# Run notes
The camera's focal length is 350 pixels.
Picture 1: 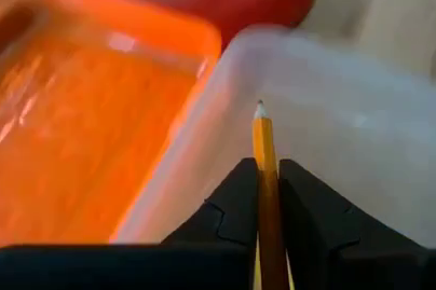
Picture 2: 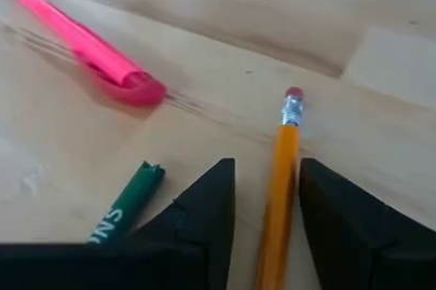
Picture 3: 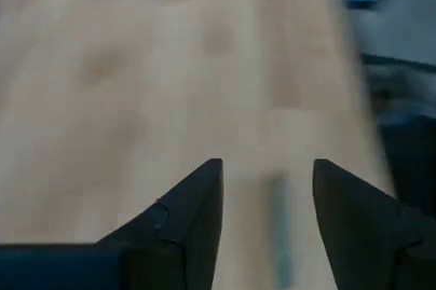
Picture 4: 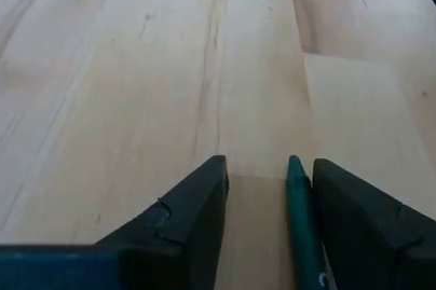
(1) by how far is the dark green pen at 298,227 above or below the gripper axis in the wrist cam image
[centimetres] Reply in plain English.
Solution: In the gripper frame, the vertical correction needed to align with the dark green pen at 298,227 is 0.8cm down.
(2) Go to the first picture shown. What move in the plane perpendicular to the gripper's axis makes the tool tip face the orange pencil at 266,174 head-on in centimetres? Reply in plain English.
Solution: You point straight at the orange pencil at 266,174 after moving 0.3cm left and 0.7cm up.
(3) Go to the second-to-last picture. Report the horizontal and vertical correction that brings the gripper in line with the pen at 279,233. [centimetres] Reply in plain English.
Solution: To center the pen at 279,233 on the tool axis, the gripper moves 1.8cm right and 11.4cm down.
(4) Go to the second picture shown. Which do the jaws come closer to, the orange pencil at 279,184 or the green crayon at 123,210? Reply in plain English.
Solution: Of the orange pencil at 279,184 and the green crayon at 123,210, the one with less distance to the fingertips is the orange pencil.
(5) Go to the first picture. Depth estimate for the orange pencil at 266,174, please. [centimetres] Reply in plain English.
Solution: The camera is separated from the orange pencil at 266,174 by 9.7cm.
